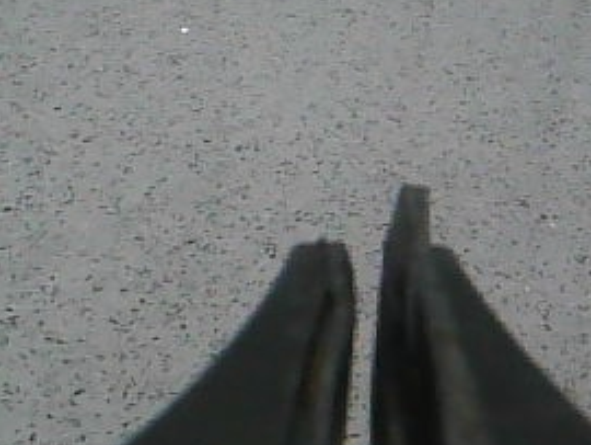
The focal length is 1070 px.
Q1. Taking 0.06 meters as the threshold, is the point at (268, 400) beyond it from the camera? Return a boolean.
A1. true

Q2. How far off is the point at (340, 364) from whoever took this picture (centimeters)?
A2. approx. 11.2 centimeters

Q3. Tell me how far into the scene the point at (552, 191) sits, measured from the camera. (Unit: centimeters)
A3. approx. 41.4 centimeters

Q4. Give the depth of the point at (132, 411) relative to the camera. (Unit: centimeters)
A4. approx. 32.7 centimeters

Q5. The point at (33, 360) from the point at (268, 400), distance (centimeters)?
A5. approx. 26.8 centimeters

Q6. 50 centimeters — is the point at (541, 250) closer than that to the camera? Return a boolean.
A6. true

